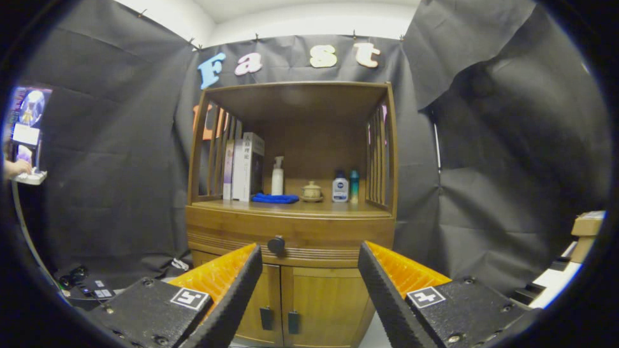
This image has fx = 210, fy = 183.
Input: Find the depth of the wooden cabinet at (291, 289). Measure in centimetres. Answer in a sentence.
Output: As far as I can tell, the wooden cabinet at (291, 289) is 46 cm from the camera.
Input: What is the distance between the camera and the small lidded pot at (312, 190)? Measure in centimetres. Answer in a sentence.
Output: The distance from the camera to the small lidded pot at (312, 190) is 74 cm.
Input: How far is the spray bottle at (278, 175) from me, looking through this camera? Measure in centimetres. Answer in a sentence.
Output: Seen from the camera, the spray bottle at (278, 175) lies at a depth of 79 cm.
Input: What distance separates the spot at pixel (326, 63) from the camera? Measure in centimetres. Answer in a sentence.
Output: The camera sees the spot at pixel (326, 63) at a depth of 116 cm.
Input: Not the pixel distance, the real one: how far is the wooden cabinet at (291, 289) from the spray bottle at (278, 175)? Measure in centimetres. Answer in a sentence.
Output: The spray bottle at (278, 175) lies at a distance from the wooden cabinet at (291, 289) of about 48 cm.
